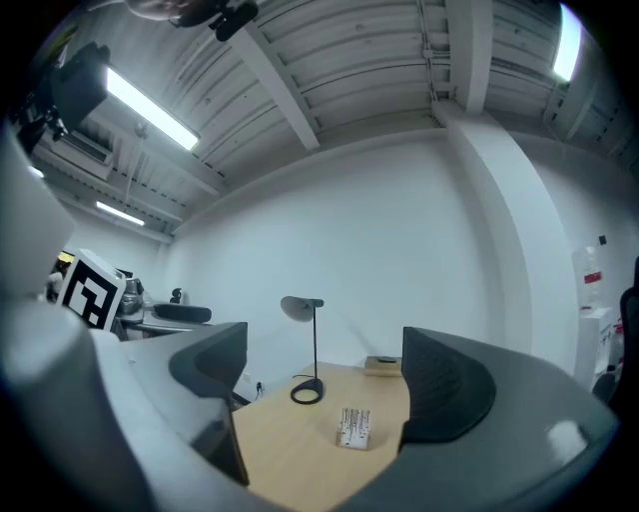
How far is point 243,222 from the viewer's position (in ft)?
5.794

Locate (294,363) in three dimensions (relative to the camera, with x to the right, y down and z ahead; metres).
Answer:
(-0.215, 0.861, 1.033)

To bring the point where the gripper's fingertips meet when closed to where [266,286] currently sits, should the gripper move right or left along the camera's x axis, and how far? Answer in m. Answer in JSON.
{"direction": "left", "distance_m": 0.504}

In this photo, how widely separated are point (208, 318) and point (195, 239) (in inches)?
123.62

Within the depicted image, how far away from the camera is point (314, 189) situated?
1.405 metres

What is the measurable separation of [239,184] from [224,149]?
0.549 m

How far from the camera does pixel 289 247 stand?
134.1cm

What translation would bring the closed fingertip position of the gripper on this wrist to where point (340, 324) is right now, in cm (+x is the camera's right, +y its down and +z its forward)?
(14.2, 43.0, 87.6)

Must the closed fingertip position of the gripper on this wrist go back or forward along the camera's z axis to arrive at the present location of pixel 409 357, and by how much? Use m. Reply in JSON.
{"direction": "back", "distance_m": 0.039}

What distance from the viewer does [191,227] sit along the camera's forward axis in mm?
2685

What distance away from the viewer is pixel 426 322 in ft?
2.515

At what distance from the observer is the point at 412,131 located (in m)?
1.007

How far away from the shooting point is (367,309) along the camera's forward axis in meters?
0.940

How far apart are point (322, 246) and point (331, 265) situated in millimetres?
177

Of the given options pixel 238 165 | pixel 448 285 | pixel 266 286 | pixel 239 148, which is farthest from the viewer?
pixel 238 165

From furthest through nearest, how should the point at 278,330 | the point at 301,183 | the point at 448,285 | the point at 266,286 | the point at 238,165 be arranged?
the point at 238,165, the point at 301,183, the point at 266,286, the point at 278,330, the point at 448,285

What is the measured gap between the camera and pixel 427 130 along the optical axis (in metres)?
0.954

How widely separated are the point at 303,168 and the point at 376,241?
1182 millimetres

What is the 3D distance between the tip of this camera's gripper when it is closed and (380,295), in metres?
0.937

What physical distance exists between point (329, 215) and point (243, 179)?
61.66 inches

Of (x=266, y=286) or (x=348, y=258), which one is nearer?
(x=348, y=258)

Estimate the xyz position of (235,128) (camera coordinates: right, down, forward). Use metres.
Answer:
(-1.030, -1.504, 1.354)

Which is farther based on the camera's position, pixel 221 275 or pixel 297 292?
pixel 221 275

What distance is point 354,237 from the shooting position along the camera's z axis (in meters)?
1.108

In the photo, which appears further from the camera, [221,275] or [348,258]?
[221,275]

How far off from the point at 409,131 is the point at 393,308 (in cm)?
150.3

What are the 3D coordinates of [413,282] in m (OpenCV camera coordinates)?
(0.586, 0.179, 0.864)
